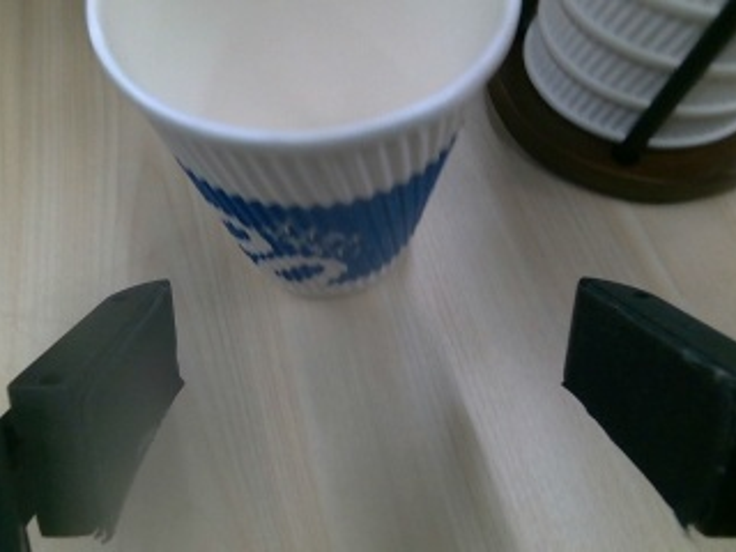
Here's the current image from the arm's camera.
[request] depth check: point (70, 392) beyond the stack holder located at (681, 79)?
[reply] No.
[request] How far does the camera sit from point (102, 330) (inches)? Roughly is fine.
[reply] About 3 inches.
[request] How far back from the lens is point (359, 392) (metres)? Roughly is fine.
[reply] About 0.15 metres.
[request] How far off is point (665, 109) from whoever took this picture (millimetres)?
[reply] About 144 millimetres.
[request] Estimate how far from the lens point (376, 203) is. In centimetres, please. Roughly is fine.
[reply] About 10 centimetres.
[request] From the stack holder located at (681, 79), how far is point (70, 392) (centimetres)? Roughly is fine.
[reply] About 15 centimetres.
